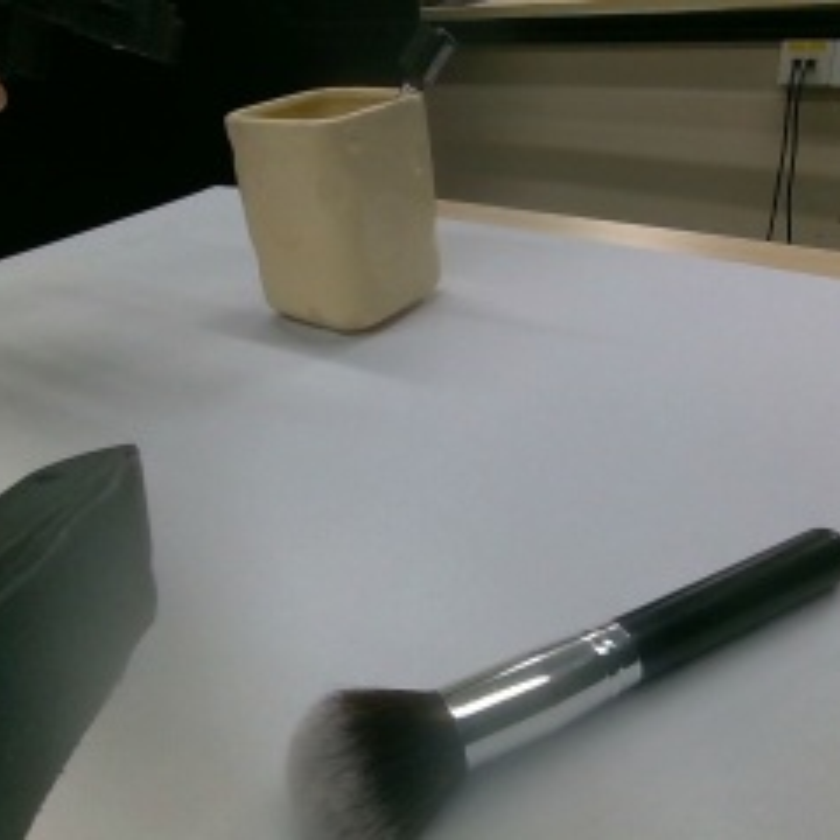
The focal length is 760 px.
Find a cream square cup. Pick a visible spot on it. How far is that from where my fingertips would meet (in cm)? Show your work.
Where the fingertips would meet: at (510, 477), depth ≈ 11.2 cm
Cream square cup: at (330, 145), depth ≈ 34.3 cm
Forward = object depth − fingertip depth = 34.3 − 11.2 = 23.1 cm
Right of the fingertips ≈ -6.2 cm
Down from the fingertips ≈ -13.3 cm
Straight-line distance = √(forward² + right² + down²) = √(23.1² + (-6.2)² + (-13.3)²) = 27.4 cm
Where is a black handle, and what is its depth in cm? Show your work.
Location: (747, 593)
Opposite edges: (725, 569), (753, 625)
Size in pixels = √((753 − 725)² + (625 − 569)²) = 63 px
Actual size ≈ 1.6 cm
Distance = focal length × actual size / size in pixels = 760 × 1.6 / 63 = 19.3 cm
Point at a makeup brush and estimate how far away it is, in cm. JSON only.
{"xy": [386, 743], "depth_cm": 16.3}
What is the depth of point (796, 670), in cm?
19.8
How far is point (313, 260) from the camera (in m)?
0.38
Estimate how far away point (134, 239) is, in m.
0.59
